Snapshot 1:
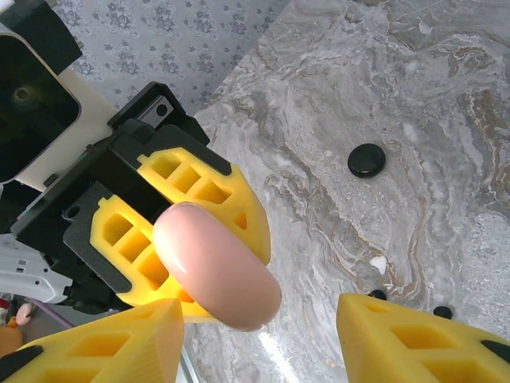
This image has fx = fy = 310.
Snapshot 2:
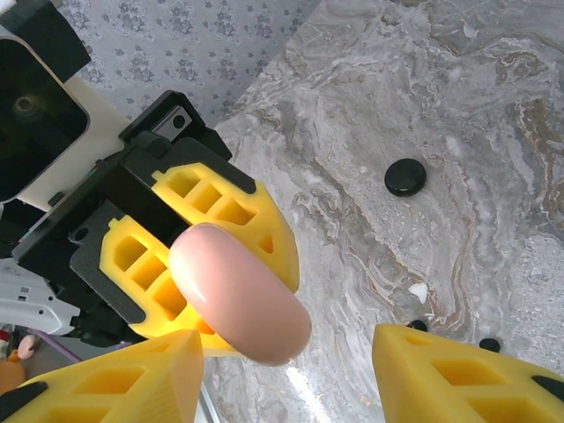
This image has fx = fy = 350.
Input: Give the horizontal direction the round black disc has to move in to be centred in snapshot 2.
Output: left
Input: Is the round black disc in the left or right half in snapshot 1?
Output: right
